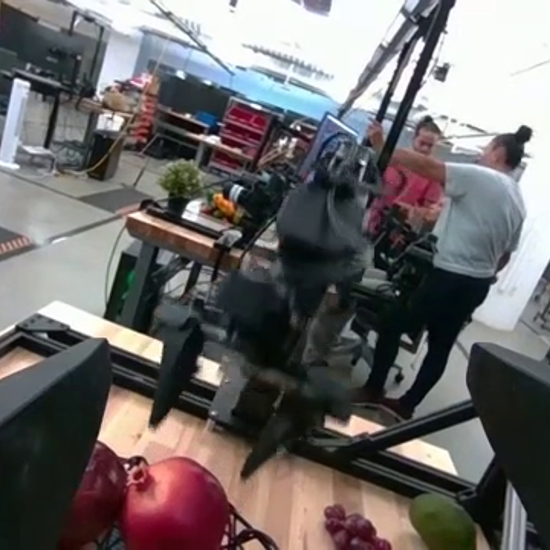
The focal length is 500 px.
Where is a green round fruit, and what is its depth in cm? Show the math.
Position in the image: (443, 524)
Edges: (411, 521), (472, 521)
Span in pixels = 472 - 411 = 61 px
Real span: about 7.6 cm
Depth = focal length * real span / span in pixels = 500 * 7.6 / 61 = 62.3 cm
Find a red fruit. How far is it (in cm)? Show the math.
Position in the image: (176, 518)
Edges: (126, 503), (228, 503)
Span in pixels = 228 - 126 = 102 px
Real span: about 7.4 cm
Depth = focal length * real span / span in pixels = 500 * 7.4 / 102 = 36.3 cm
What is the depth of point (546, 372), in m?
0.088
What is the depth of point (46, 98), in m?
5.410
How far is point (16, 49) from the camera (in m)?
5.227
